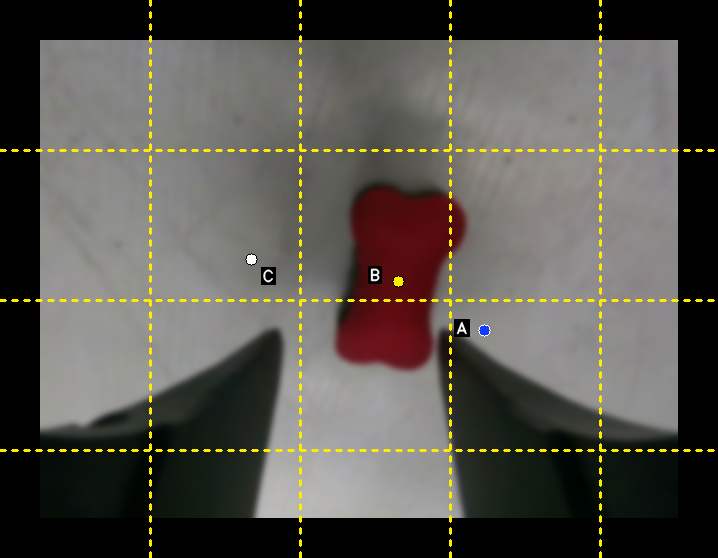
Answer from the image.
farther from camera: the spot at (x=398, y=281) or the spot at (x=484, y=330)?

spot at (x=484, y=330)

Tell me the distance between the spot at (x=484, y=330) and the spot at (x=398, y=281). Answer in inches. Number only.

2.2

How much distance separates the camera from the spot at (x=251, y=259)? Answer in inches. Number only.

6.7

